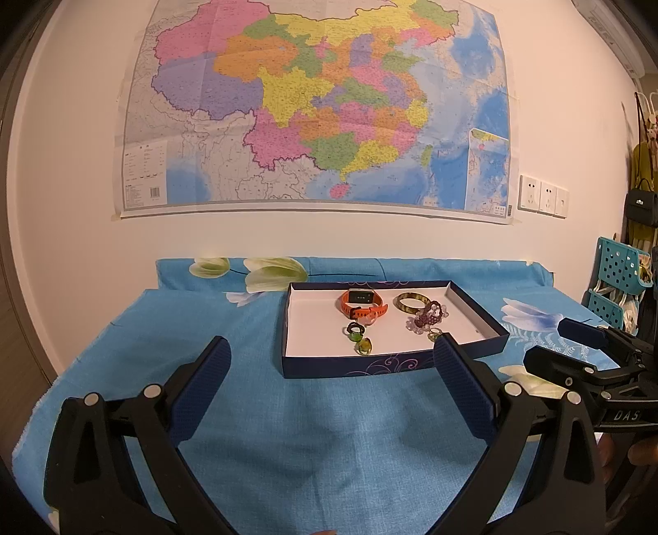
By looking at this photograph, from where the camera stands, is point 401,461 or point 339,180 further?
point 339,180

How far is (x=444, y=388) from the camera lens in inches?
9.21

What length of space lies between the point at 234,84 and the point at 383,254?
460mm

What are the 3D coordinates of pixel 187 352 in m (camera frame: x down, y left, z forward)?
(0.107, 0.176, 0.262)

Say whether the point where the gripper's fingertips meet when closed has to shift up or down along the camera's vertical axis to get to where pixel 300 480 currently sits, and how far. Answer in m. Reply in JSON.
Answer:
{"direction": "down", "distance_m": 0.129}

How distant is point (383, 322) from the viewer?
363mm

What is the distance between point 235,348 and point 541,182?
2.549ft

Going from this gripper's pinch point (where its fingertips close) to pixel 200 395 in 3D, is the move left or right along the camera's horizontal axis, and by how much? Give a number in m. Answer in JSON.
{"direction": "left", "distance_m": 0.049}

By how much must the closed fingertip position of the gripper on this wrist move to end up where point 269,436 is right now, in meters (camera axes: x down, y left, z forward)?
(0.114, 0.053, 0.048)

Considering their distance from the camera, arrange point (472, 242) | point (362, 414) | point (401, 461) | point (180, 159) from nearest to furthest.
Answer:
point (401, 461) < point (362, 414) < point (180, 159) < point (472, 242)

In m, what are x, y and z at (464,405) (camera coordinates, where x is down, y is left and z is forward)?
(0.050, -0.048, 0.071)

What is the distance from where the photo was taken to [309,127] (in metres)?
0.41

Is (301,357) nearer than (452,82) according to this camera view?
Yes

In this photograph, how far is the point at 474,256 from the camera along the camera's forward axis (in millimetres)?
528

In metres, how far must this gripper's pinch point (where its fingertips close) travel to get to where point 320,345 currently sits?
0.19

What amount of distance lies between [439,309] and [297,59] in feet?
1.68

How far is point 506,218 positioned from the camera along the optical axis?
50.4 cm

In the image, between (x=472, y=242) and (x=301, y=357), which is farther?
(x=472, y=242)

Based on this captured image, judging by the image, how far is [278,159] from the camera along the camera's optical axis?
1.417ft

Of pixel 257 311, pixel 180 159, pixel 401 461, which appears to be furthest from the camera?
pixel 180 159

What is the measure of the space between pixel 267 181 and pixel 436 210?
1.121ft

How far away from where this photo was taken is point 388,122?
41.8cm

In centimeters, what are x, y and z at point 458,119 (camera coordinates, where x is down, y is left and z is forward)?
(-30.7, -27.0, 42.2)

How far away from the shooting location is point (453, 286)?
430 millimetres

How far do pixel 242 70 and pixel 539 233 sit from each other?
0.82 metres

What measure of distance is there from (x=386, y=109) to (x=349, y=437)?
0.51m

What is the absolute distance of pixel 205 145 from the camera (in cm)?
40.7
